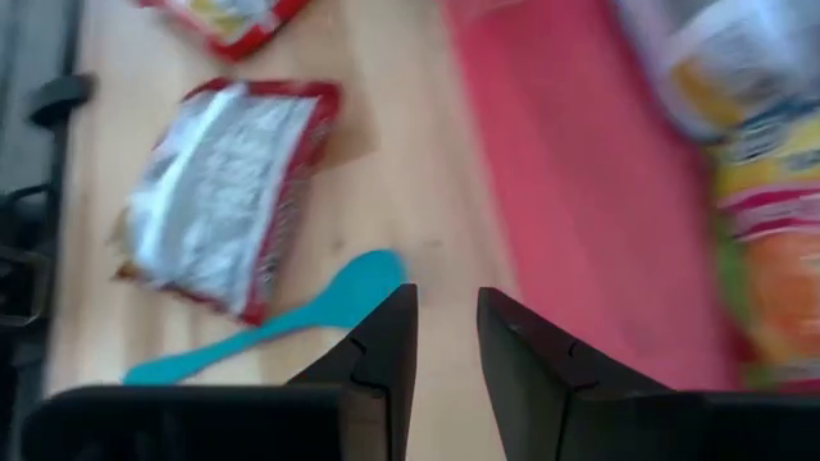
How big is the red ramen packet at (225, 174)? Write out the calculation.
True size ≈ 13.1 cm
Edge pixels: (183, 295), (259, 82)
Size in the image = sqrt((259 - 183)^2 + (295 - 82)^2) = 226 px
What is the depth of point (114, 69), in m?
0.334
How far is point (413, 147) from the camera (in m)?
0.242
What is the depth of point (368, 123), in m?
0.255
